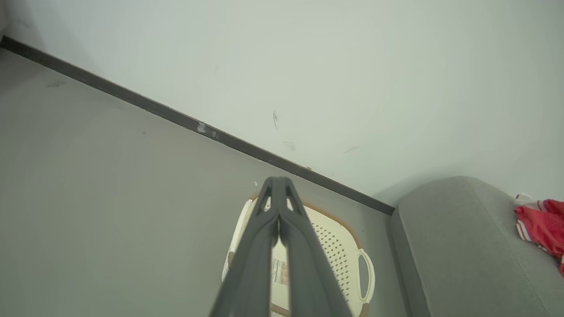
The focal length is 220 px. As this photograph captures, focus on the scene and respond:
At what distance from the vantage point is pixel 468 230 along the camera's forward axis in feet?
1.642

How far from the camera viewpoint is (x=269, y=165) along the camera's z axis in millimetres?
739

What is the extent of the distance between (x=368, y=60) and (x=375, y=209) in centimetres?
56.8

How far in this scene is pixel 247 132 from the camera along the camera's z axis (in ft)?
2.218

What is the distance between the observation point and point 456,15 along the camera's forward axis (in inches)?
15.86

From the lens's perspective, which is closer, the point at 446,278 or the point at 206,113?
the point at 446,278

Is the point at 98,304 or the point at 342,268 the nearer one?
the point at 98,304

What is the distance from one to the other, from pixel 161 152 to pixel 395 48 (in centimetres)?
62.8

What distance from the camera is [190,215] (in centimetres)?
51.2

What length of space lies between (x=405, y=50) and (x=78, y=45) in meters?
0.822

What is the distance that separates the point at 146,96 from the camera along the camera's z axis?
2.085ft

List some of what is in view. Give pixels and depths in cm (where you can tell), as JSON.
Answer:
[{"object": "basket", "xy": [336, 246], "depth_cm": 52.0}, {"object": "seat", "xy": [458, 246], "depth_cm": 50.0}, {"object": "clothing", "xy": [542, 224]}]

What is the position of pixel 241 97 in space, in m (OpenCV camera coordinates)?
(-0.109, -0.157, 0.597)

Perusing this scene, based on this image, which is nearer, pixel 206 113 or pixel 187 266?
pixel 187 266

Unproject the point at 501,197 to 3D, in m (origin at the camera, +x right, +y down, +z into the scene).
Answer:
(0.567, 0.111, 0.532)

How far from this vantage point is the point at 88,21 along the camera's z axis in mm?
509

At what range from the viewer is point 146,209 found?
1.566ft

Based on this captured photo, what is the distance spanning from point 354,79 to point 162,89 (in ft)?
1.717
